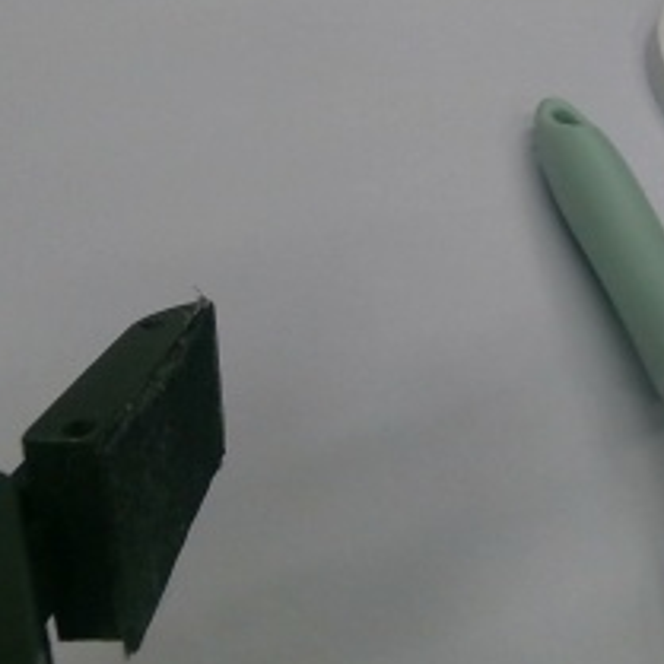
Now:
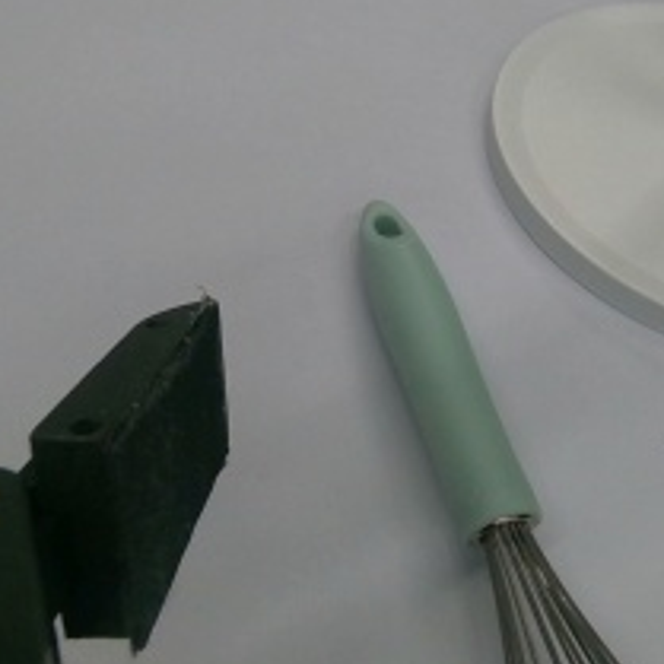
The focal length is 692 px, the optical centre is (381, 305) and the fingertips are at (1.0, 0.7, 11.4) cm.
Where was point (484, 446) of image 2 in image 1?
out of view
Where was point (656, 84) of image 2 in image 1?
out of view
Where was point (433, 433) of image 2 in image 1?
[624, 292]
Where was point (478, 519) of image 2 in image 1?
out of view
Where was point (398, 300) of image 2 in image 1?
[582, 174]
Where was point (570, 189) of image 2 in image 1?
out of view
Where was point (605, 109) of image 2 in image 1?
out of view
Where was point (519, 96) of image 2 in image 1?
out of view
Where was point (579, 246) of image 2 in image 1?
out of view
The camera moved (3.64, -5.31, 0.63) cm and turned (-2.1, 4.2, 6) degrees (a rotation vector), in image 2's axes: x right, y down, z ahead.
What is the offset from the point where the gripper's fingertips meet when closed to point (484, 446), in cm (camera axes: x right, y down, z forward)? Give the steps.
Match in image 1: out of view, so can't triangulate
Depth ≈ 18.1 cm
Right of the camera = (x - centre x) × depth / focal length = (484 - 381) × 18.1 / 692 = 2.7 cm
Down from the camera = (y - centre y) × depth / focal length = (446 - 305) × 18.1 / 692 = 3.7 cm
From the fingertips = (right, down, depth) - fingertips = (2.7, 3.7, 18.1) - (1.0, 0.7, 11.4) = (1.7, 3.0, 6.7) cm
Would closing now pinch that exact spot? no
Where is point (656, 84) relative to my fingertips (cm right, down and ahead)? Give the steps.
Match in image 1: out of view, so can't triangulate
Depth ≈ 31.0 cm
Right of the camera = (x - centre x) × depth / focal length = (656 - 381) × 31.0 / 692 = 12.3 cm
Down from the camera = (y - centre y) × depth / focal length = (84 - 305) × 31.0 / 692 = -9.9 cm
From the fingertips = (right, down, depth) - fingertips = (12.3, -9.9, 31.0) - (1.0, 0.7, 11.4) = (11.3, -10.6, 19.6) cm
Would closing now pinch that exact spot? no
